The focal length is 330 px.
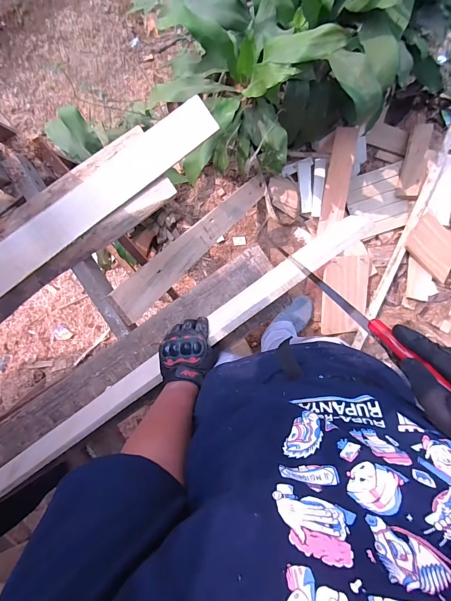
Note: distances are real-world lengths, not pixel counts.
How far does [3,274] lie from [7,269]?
0.014 metres

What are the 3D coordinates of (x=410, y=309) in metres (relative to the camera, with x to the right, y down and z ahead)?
(0.791, 0.037, 1.395)

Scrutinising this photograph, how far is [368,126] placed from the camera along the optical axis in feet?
3.860

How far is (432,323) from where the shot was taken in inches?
55.46

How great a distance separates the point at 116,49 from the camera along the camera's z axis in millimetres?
1787

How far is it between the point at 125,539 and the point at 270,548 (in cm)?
13.3

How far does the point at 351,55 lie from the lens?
36.08 inches

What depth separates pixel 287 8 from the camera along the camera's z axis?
90.5 cm

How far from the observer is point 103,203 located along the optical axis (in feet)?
2.253

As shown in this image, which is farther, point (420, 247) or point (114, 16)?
point (114, 16)

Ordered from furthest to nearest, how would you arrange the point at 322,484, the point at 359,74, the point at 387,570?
the point at 359,74 > the point at 322,484 > the point at 387,570

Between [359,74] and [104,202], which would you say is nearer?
[104,202]

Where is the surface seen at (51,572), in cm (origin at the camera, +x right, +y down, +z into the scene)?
(-12.4, 19.4, 23.3)

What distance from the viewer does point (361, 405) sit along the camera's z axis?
33.2 centimetres

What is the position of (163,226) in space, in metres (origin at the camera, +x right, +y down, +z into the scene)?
(-0.266, -0.318, 1.401)

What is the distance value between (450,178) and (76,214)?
4.809ft

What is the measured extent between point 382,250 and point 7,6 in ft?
7.293

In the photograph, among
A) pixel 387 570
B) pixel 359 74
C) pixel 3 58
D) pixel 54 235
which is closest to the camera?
pixel 387 570

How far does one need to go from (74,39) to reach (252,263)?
1.934 meters

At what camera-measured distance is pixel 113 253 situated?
1.280 m

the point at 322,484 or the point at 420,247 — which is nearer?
the point at 322,484

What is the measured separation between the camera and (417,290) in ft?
4.549

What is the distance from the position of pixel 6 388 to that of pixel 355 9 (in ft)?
6.009
